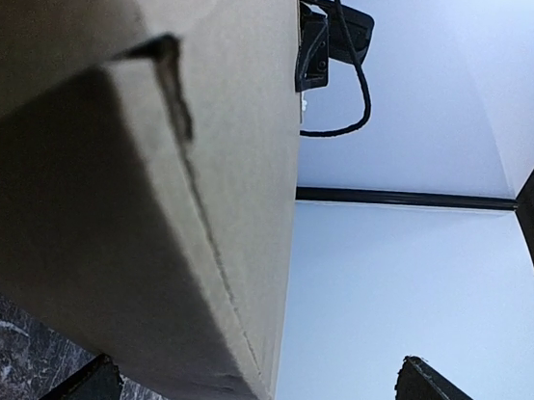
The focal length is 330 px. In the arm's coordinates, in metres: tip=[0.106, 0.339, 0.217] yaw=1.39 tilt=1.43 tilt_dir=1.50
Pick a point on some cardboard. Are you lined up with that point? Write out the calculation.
Cardboard: at (126, 184)
Where the gripper would land, going straight down: (165, 365)
Error right in the image ≈ -0.038 m
Error up in the image ≈ 0.071 m
Image right, in the arm's axes = (cos(yaw), sin(yaw)) = (cos(1.39), sin(1.39)) = (0.180, 0.984)
Image up, in the arm's axes = (-sin(yaw), cos(yaw)) = (-0.984, 0.180)
Move = error right × image right + error up × image up = -0.038 × (0.180, 0.984) + 0.071 × (-0.984, 0.180) = (-0.077, -0.025) m
Goal = tip + move = (0.106, 0.339) + (-0.077, -0.025) = (0.029, 0.314) m
Length of the move = √((-0.077)² + (-0.025)²) = 0.081 m
Lined up (within 0.02 m)? 0.081 ≥ 0.02, so no
